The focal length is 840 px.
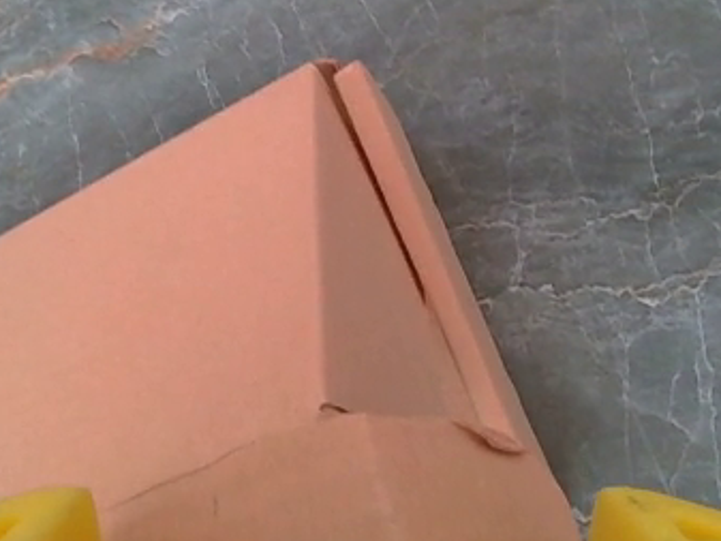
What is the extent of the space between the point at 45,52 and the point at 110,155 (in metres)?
0.044

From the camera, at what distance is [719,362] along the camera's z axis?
0.181 metres

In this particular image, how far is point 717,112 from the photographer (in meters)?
0.187

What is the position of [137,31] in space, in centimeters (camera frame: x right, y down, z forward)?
(-6.6, -7.1, 24.2)

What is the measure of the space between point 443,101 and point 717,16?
6.6 cm

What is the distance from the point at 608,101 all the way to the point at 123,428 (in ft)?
0.440

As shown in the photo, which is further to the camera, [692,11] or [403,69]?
[403,69]

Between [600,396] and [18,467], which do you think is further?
[600,396]

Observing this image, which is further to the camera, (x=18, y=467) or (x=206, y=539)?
(x=18, y=467)

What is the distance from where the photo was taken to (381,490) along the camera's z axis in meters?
0.093

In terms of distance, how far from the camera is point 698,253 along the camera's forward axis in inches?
7.30

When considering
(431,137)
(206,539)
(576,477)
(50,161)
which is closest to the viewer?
(206,539)

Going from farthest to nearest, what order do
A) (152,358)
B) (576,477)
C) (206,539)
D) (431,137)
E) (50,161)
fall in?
(50,161) > (431,137) > (576,477) > (152,358) > (206,539)

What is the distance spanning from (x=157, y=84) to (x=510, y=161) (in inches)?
4.14

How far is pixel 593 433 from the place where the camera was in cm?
18.8

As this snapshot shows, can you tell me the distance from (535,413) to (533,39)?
9.0cm

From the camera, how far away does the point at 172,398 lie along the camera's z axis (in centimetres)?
11.9

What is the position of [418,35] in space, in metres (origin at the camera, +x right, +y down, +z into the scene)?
(0.015, -0.061, 0.213)

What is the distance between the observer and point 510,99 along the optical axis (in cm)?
20.3

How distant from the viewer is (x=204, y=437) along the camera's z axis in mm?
111

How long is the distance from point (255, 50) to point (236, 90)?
0.013m

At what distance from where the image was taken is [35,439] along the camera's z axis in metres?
0.131

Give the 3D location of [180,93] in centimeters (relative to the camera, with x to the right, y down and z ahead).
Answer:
(-5.1, -5.1, 23.4)
